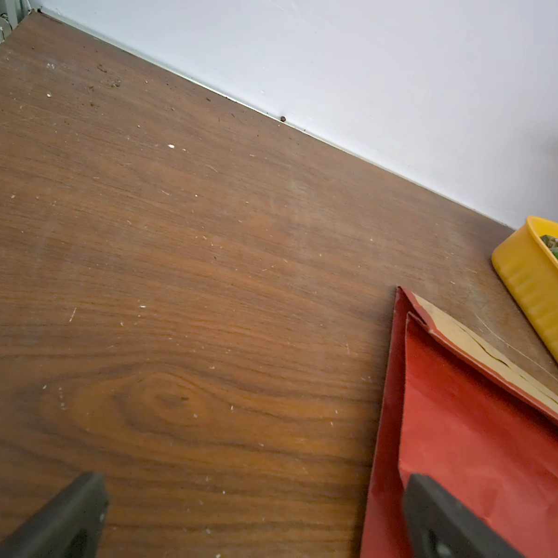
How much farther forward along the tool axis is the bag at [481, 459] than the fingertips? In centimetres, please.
Roughly 9.0 centimetres.
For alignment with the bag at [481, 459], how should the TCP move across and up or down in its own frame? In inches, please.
Move 6.7 inches to the right and 4.7 inches down.
